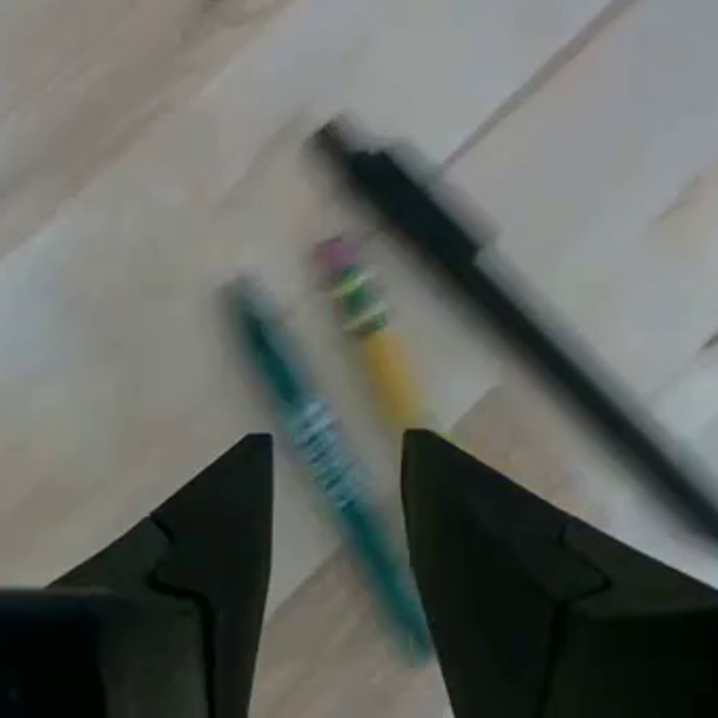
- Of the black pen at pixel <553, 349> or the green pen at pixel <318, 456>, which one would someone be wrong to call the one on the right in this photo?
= the green pen
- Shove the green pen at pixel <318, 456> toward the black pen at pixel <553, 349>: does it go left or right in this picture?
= right
